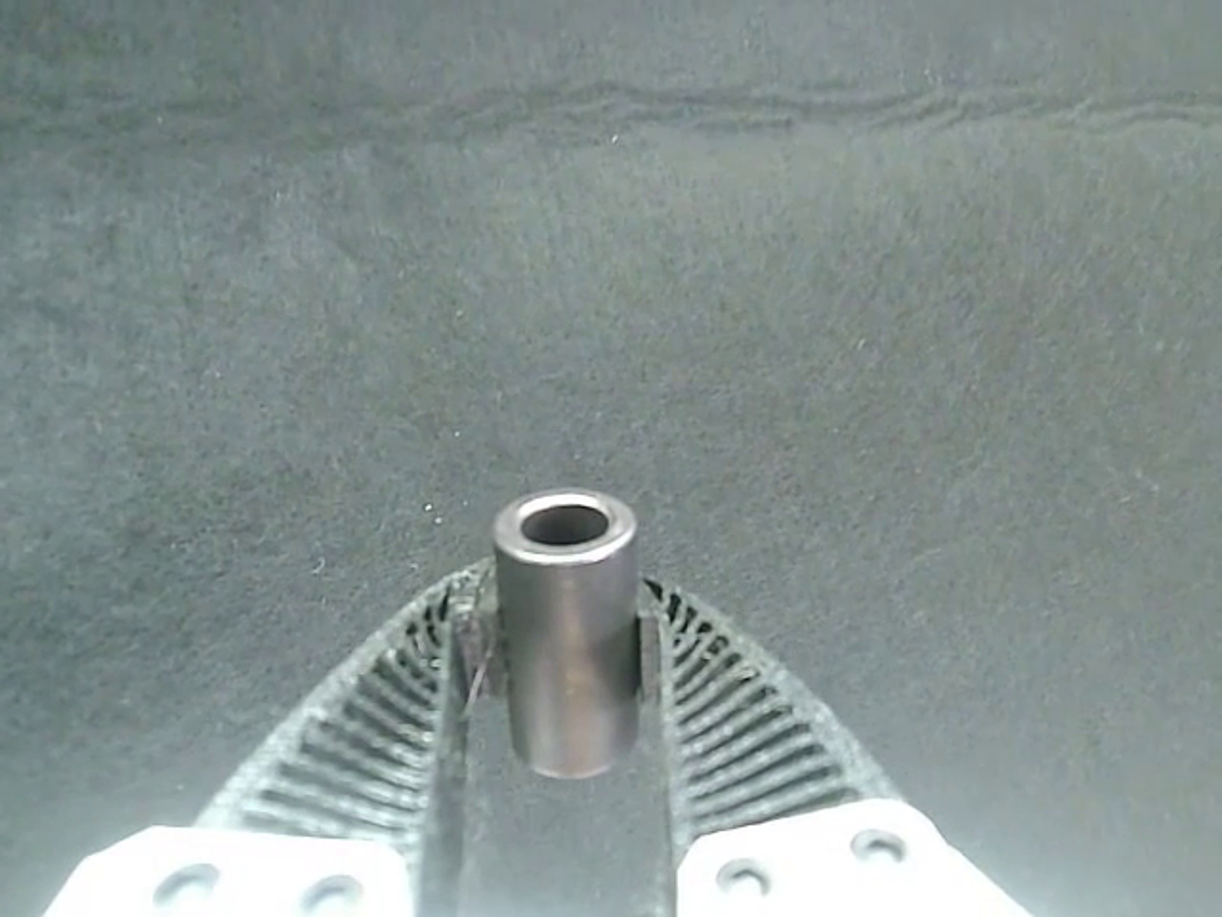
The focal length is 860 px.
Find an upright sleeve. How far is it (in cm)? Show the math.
Pixel: (566, 652)
Opposite edges: (495, 632), (640, 635)
Apparent span = √((640 − 495)² + (635 − 632)²) = 145 px
True span ≈ 2.0 cm
Depth = focal length × true span ÷ apparent span = 860 × 2.0 ÷ 145 = 11.9 cm
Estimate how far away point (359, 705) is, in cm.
9.7
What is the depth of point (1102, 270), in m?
0.323
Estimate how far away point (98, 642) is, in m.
0.183
